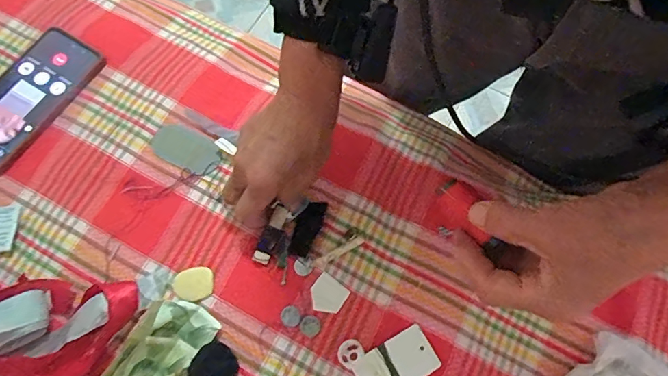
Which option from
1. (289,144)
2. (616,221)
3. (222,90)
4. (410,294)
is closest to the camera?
(616,221)

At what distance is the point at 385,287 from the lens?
44.3 centimetres

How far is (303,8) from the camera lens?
34.2 centimetres

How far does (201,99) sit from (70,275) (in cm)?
21.7

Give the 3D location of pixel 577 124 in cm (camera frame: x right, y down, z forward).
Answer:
(21.8, -5.6, 40.7)

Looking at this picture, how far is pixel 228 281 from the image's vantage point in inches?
17.71

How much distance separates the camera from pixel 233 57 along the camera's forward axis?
55.0 centimetres

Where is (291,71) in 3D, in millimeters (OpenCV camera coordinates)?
(-34, -96, 381)

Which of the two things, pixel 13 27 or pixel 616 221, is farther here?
pixel 13 27

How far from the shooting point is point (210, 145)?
0.491m

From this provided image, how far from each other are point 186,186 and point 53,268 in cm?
14.4

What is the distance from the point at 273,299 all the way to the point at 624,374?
0.319 meters

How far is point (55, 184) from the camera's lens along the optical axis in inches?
18.84

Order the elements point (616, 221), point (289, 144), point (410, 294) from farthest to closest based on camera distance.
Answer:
1. point (410, 294)
2. point (289, 144)
3. point (616, 221)

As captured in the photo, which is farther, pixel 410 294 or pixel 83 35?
pixel 83 35

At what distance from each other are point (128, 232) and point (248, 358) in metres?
0.171

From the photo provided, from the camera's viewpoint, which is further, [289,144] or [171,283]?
[171,283]

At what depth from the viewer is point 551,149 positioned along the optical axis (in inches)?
17.35

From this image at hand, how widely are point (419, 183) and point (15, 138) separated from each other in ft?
1.378

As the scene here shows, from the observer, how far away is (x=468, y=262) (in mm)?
321

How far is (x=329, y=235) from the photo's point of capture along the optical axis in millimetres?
464

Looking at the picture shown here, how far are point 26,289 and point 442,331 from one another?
38.4 centimetres

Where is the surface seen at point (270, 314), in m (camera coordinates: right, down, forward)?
(-0.058, 0.117, 0.440)
